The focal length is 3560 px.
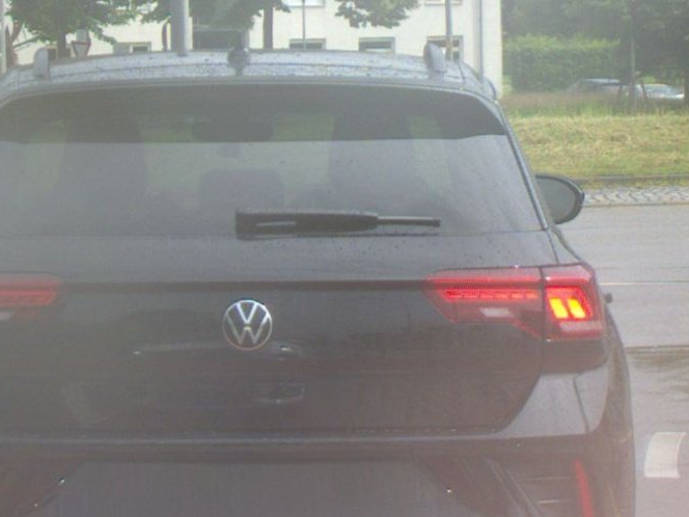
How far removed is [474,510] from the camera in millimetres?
7631

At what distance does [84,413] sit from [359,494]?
607 mm

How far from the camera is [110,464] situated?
7.59 metres

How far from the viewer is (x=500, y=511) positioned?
7626mm

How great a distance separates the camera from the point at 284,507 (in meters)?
7.54

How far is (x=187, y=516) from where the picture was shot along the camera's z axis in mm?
7623

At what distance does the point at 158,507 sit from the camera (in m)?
7.52

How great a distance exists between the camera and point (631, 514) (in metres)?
7.69

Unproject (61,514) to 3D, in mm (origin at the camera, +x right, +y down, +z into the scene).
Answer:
(-607, 546, 7638)

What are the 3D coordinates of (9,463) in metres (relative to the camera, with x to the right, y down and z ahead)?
(-0.72, 0.44, 7.61)

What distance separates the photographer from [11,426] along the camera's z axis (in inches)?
300

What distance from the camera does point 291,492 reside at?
7.55 m

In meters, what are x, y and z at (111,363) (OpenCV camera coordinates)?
(-0.50, 0.22, 7.59)
